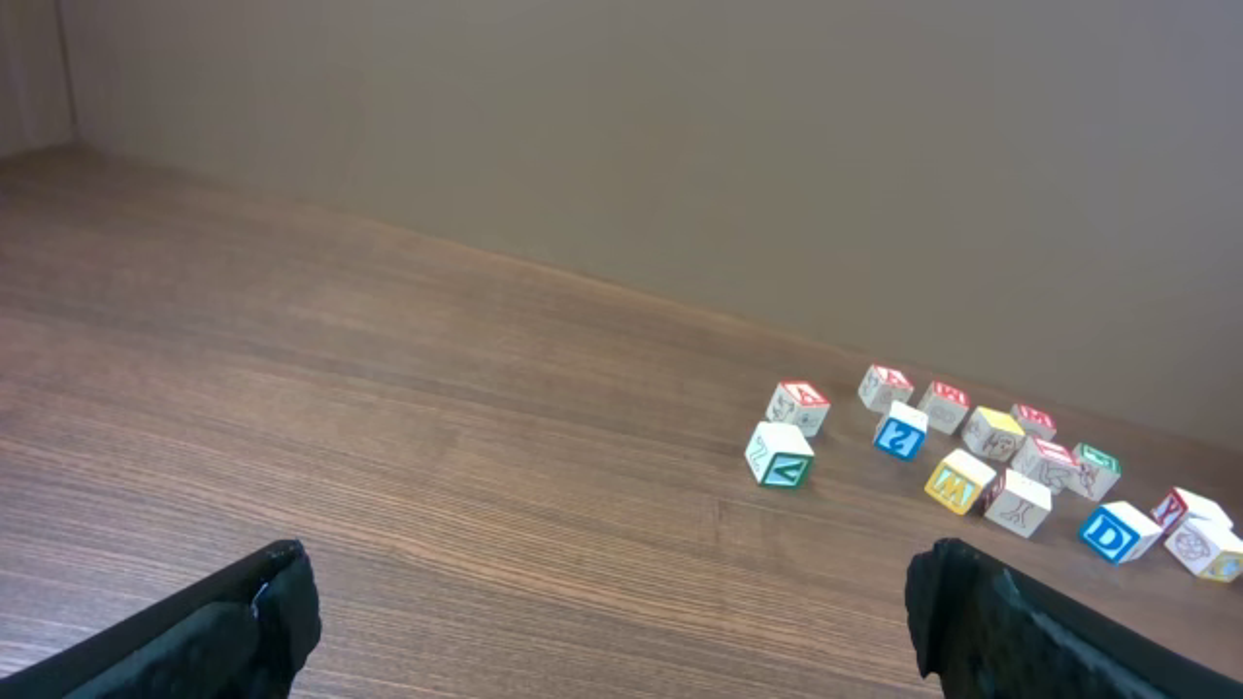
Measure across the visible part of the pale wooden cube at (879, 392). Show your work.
Real size: about 4.1 cm
Endpoints: (866, 406), (901, 371)
Apparent size = sqrt((901 - 866)^2 + (406 - 371)^2) = 49 px
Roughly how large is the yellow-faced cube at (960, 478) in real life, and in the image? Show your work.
Real size: about 3.8 cm
Endpoints: (942, 504), (974, 459)
Apparent size = sqrt((974 - 942)^2 + (504 - 459)^2) = 55 px
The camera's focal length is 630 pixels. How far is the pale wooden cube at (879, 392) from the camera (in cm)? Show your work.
Distance from the camera = focal length * real size / apparent size = 630 * 4.1 / 49 = 52.7 cm
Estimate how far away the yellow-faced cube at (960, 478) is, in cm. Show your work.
Distance from the camera = focal length * real size / apparent size = 630 * 3.8 / 55 = 43.5 cm
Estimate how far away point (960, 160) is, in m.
0.544
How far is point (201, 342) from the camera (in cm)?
39.0
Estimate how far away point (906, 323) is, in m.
0.624
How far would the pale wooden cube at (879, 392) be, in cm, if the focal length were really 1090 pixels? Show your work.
Distance from the camera = focal length * real size / apparent size = 1090 * 4.1 / 49 = 91.2 cm
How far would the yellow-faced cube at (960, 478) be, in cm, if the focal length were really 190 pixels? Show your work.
Distance from the camera = focal length * real size / apparent size = 190 * 3.8 / 55 = 13.1 cm
